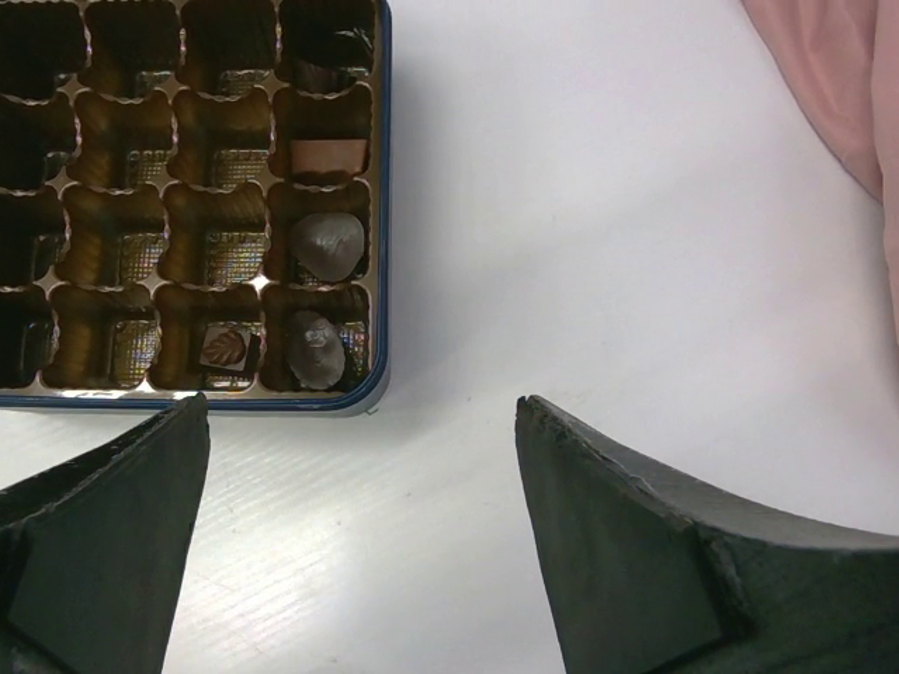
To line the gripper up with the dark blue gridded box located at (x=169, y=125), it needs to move 9.0 cm to the left.
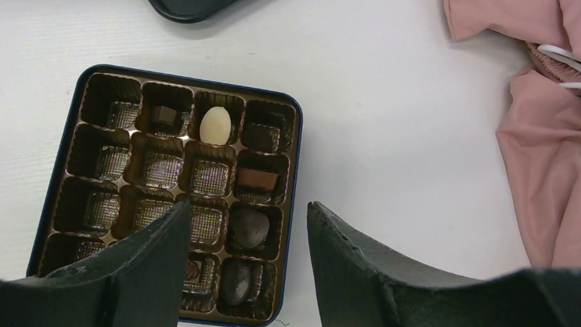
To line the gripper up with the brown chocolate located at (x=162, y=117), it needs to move 7.6 cm to the left.
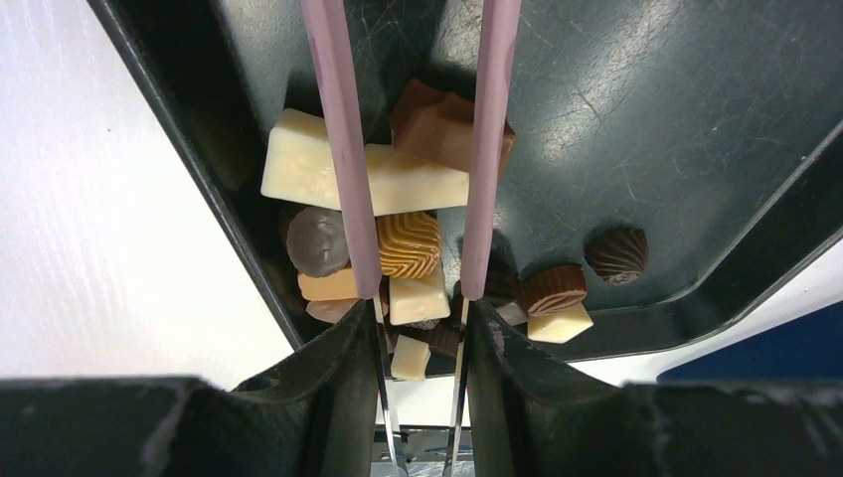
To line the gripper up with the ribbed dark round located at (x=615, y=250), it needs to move 8.8 cm to the right.
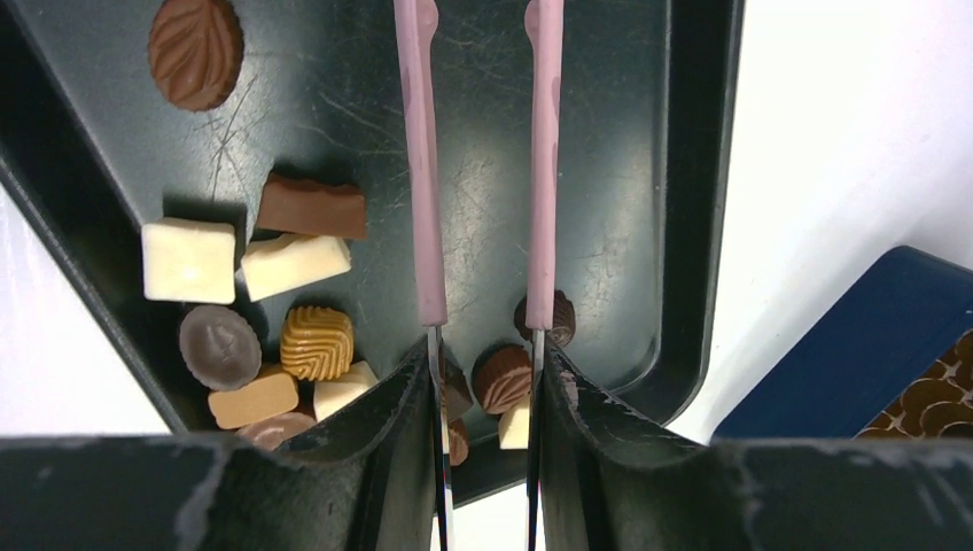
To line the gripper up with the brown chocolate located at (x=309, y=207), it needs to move 6.0 cm to the left.
